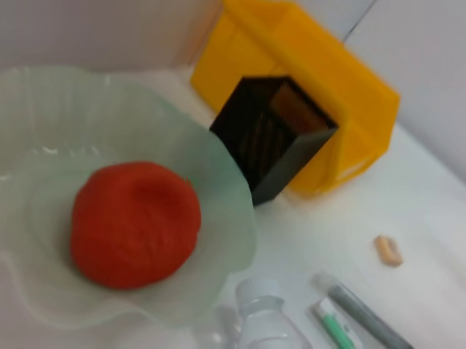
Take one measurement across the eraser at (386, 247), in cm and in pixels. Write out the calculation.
Physical span ≈ 3.9 cm
Edges: (381, 235), (394, 267)
Span in pixels = √((394 − 381)² + (267 − 235)²) = 35 px
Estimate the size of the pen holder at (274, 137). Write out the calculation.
Physical span ≈ 9.5 cm
Edges: (229, 98), (300, 168)
Span in pixels = √((300 − 229)² + (168 − 98)²) = 100 px
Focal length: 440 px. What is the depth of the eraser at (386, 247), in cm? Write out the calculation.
Depth = focal length × physical span / span in pixels = 440 × 3.9 / 35 = 49.0 cm
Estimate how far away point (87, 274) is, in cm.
29.1
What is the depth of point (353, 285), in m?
0.442
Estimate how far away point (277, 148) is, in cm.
36.3
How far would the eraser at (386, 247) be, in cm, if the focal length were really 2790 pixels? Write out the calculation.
Depth = focal length × physical span / span in pixels = 2790 × 3.9 / 35 = 310.9 cm
